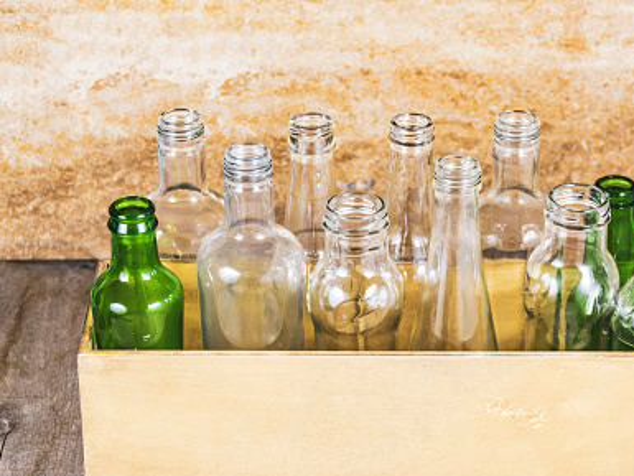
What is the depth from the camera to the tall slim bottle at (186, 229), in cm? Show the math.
Edges: (166, 111), (201, 348)
Physical span across the line of sight ≈ 15.4 cm
Apparent span = √((201 − 166)² + (348 − 111)²) = 240 px
Focal length ≈ 2000 px
Depth = focal length × physical span / apparent span = 2000 × 15.4 / 240 = 128.3 cm
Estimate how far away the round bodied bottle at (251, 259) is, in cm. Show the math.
Edges: (251, 142), (251, 350)
Physical span across the line of sight ≈ 12.7 cm
Apparent span = 350 − 142 = 208 px
Depth = focal length × physical span / apparent span = 2000 × 12.7 / 208 = 122.1 cm
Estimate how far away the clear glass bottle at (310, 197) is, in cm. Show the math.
Edges: (312, 112), (308, 263)
Physical span across the line of sight ≈ 9.5 cm
Apparent span = √((312 − 308)² + (263 − 112)²) = 151 px
Depth = focal length × physical span / apparent span = 2000 × 9.5 / 151 = 125.8 cm
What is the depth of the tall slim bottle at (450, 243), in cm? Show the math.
Edges: (453, 154), (453, 350)
Physical span across the line of sight ≈ 12.0 cm
Apparent span = 350 − 154 = 196 px
Depth = focal length × physical span / apparent span = 2000 × 12.0 / 196 = 122.4 cm
